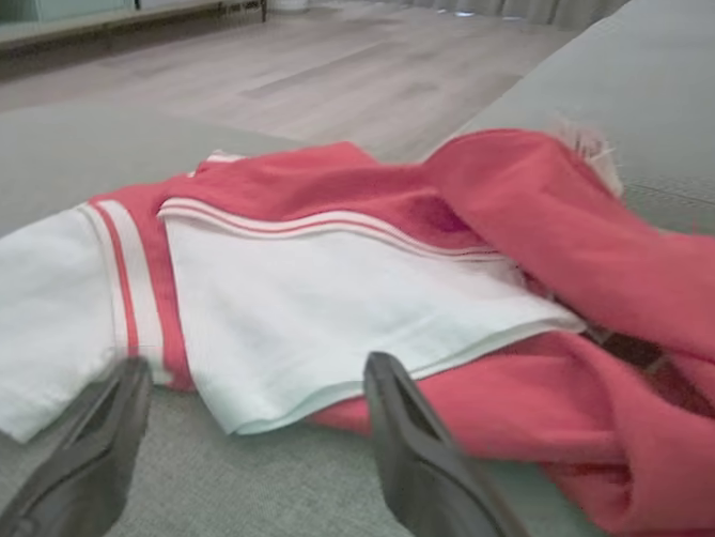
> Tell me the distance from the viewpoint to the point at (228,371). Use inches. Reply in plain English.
It's 7 inches away.
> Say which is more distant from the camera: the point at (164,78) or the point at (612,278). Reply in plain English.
The point at (164,78) is deeper.
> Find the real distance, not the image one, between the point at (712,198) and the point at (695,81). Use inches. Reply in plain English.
Roughly 10 inches.
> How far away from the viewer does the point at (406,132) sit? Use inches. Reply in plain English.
Depth: 64 inches.
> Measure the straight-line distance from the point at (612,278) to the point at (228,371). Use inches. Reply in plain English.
Roughly 5 inches.
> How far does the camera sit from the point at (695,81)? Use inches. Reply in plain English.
28 inches, roughly.
